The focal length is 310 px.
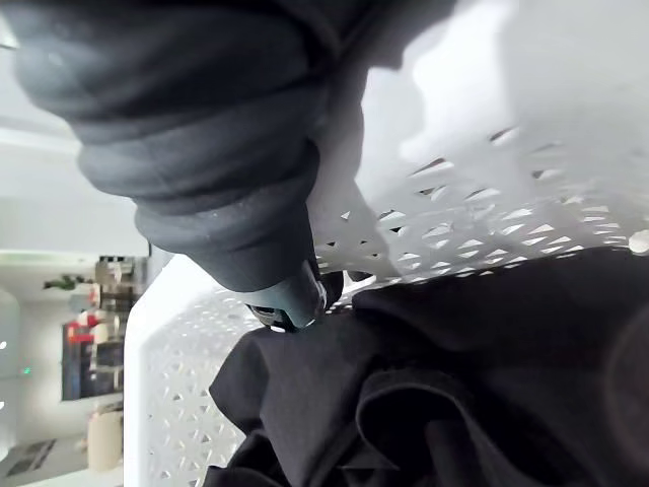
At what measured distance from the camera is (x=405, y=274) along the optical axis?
0.126 m

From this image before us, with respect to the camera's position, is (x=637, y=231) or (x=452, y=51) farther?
(x=637, y=231)

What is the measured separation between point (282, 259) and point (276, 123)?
0.030m

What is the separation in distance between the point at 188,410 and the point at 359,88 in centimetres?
22.4

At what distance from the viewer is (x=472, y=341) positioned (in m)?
0.116

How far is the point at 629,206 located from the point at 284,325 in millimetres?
110

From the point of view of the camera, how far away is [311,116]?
5.3 cm

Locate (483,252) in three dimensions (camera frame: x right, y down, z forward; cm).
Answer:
(6.1, -0.1, 11.2)

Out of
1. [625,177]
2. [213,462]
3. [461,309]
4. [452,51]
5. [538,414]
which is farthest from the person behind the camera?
[213,462]

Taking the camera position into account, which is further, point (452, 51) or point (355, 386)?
point (355, 386)

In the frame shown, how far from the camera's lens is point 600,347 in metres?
0.102

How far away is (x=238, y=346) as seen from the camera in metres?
0.166

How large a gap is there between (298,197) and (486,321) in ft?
0.320

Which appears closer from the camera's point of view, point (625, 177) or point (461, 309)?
point (625, 177)

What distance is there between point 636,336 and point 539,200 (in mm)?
62

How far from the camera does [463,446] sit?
0.096m

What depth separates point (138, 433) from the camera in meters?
0.185

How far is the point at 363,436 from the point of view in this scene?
0.103 m

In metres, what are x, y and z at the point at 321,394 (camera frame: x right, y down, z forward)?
(0.003, 0.054, 0.120)

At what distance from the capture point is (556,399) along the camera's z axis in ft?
0.325

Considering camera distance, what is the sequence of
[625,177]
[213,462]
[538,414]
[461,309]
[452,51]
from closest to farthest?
[452,51]
[625,177]
[538,414]
[461,309]
[213,462]

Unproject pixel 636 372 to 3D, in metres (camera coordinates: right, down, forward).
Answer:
(0.101, 0.037, 0.094)

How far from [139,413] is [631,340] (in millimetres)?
237
